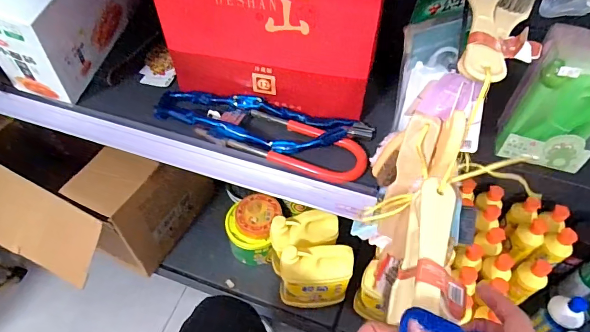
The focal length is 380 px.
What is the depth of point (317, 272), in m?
0.774
